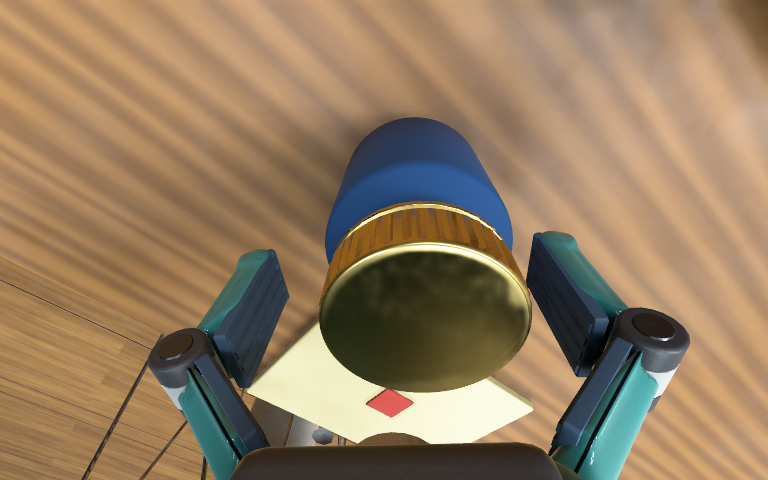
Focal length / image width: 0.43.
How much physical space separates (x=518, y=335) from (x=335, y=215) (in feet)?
0.19

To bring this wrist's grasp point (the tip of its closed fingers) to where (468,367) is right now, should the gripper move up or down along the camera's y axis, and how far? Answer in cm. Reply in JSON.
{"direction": "down", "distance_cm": 2.3}

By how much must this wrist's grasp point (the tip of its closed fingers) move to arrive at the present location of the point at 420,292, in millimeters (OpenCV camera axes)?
(1, 2, -60)

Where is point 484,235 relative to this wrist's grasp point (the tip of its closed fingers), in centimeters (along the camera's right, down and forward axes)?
(1.5, -1.1, -6.0)

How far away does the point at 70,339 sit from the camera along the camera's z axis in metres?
1.48

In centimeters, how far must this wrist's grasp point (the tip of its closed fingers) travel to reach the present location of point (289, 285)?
8.6

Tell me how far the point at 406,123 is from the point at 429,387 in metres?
0.09

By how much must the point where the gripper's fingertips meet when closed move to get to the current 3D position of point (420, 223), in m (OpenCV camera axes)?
(0.001, -0.014, -0.060)

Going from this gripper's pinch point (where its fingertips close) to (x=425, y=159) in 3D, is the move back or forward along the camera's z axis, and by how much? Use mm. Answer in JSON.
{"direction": "back", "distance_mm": 40}

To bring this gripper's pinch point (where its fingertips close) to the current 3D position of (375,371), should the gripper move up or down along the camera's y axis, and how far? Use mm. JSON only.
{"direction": "down", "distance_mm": 25}

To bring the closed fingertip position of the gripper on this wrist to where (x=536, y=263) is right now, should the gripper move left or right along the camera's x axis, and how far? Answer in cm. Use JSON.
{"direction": "right", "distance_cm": 4.7}

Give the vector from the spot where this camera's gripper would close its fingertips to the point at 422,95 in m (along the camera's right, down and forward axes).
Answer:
(0.008, -0.068, 0.002)

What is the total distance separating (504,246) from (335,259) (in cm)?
4.1

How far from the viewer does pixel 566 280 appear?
0.10 meters

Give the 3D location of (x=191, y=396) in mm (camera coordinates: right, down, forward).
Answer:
(-49, 40, 88)

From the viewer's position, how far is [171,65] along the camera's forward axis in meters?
0.14

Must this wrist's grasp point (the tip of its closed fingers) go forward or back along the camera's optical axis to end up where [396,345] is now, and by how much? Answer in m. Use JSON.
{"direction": "back", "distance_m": 0.050}

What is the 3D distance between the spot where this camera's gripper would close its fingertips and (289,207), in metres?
0.07

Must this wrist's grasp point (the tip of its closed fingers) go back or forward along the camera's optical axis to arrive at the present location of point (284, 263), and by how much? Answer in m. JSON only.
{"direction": "forward", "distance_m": 0.050}

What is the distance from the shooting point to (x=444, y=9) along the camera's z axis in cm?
12.3
